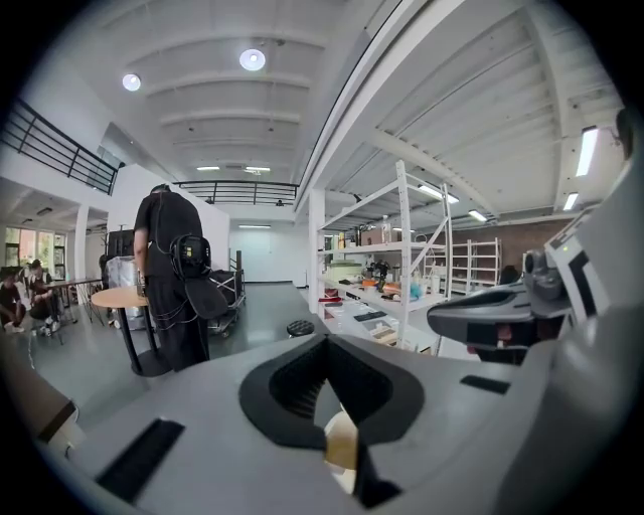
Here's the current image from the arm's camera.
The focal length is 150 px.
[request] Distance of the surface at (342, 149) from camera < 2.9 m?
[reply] Yes.
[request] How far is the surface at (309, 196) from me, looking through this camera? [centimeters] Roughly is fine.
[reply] It's roughly 287 cm from the lens.
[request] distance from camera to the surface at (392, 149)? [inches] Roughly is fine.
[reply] Maybe 58 in.
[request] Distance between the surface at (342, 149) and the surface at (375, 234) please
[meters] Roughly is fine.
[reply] About 1.14 m, straight-line.
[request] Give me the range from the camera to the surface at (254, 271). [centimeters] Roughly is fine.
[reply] That's 521 cm.
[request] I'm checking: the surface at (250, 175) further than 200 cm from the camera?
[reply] Yes.
